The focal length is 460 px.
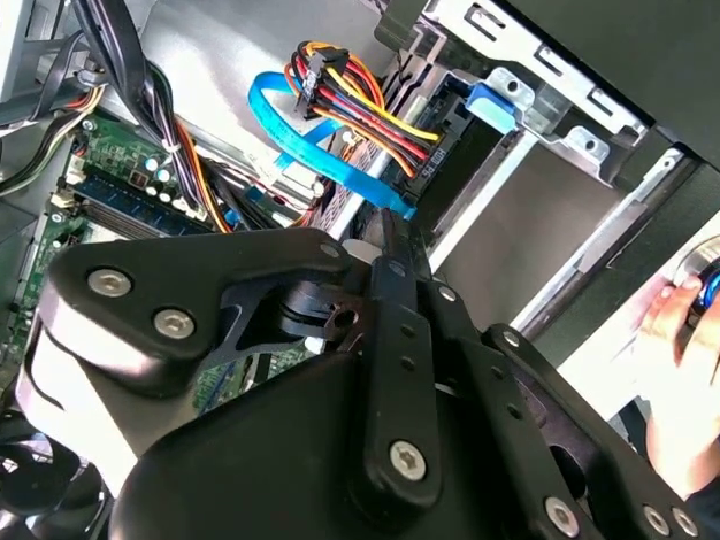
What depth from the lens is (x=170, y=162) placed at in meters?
0.29

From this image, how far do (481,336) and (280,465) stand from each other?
0.250 feet

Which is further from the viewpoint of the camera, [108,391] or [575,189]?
[575,189]

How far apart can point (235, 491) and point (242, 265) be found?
0.05 m

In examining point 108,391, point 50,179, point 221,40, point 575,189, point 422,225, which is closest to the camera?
point 108,391

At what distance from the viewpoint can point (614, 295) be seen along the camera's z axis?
0.551 ft

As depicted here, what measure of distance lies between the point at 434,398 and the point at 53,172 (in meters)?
0.33

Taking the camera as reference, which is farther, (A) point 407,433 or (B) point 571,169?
(B) point 571,169

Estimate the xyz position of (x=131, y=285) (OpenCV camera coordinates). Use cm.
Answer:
(-3.9, 0.3, 7.7)

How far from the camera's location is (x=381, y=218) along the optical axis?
159 mm

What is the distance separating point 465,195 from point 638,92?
0.205 ft

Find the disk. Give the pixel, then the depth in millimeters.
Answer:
(497, 102), 148 millimeters

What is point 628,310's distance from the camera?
1.278 feet

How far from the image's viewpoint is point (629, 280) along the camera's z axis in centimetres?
16.5

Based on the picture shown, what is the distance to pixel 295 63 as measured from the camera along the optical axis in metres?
0.16

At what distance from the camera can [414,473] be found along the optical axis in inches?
2.54

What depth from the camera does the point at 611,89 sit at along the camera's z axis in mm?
137

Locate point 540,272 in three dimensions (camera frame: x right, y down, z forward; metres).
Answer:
(0.086, 0.001, 0.217)
